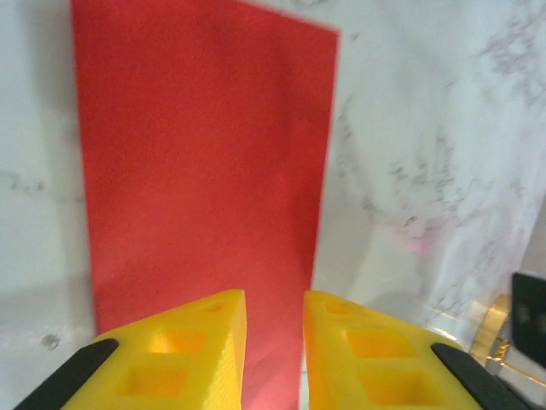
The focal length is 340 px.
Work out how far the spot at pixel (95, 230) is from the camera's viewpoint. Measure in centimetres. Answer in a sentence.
The spot at pixel (95, 230) is at a depth of 9.3 cm.

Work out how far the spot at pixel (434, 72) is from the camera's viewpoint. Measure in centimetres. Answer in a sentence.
The spot at pixel (434, 72) is at a depth of 19.3 cm.

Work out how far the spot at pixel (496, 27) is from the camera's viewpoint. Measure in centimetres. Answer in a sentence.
The spot at pixel (496, 27) is at a depth of 23.3 cm.

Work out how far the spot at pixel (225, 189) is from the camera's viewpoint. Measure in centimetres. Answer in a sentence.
The spot at pixel (225, 189) is at a depth of 11.8 cm.

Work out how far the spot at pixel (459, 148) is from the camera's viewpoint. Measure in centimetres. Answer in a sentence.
The spot at pixel (459, 148) is at a depth of 24.4 cm.

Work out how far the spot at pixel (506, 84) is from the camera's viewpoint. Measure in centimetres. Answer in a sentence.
The spot at pixel (506, 84) is at a depth of 27.4 cm.

